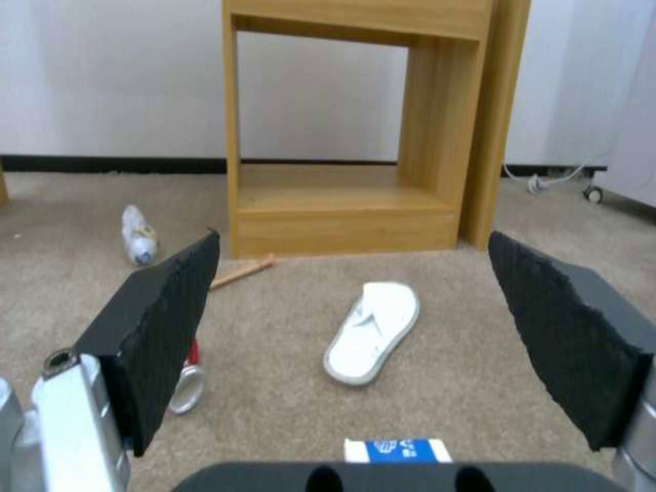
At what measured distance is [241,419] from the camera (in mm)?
430

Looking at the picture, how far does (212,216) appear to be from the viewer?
3.157ft

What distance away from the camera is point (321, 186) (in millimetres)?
918

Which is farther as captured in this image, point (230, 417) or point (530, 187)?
point (530, 187)

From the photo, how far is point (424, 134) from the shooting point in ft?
3.215

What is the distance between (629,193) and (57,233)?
181.0cm

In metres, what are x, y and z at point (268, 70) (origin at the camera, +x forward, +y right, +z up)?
(1.264, -0.221, 0.511)

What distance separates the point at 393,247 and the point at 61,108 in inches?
47.69

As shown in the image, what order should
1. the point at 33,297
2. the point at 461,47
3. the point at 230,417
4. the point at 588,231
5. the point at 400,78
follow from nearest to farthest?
the point at 230,417 < the point at 33,297 < the point at 461,47 < the point at 588,231 < the point at 400,78

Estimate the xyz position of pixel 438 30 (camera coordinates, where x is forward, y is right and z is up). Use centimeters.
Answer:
(72.0, 24.8, 35.9)

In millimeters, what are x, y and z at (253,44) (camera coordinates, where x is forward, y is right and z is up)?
(1234, -270, 573)

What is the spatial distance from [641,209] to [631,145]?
0.247 m

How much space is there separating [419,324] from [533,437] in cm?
22.1

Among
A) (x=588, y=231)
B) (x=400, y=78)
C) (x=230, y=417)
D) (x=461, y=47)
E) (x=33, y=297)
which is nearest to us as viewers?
(x=230, y=417)

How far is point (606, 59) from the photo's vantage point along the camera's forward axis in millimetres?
1500

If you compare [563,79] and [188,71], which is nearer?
[188,71]

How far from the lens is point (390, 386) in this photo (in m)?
0.490

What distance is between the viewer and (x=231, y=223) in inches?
29.25

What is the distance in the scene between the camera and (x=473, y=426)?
1.455 feet

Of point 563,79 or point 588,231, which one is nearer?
point 588,231

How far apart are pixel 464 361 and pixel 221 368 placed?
388 millimetres

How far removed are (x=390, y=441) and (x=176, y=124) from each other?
1.194 metres

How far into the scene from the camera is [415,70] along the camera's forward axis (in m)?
1.019
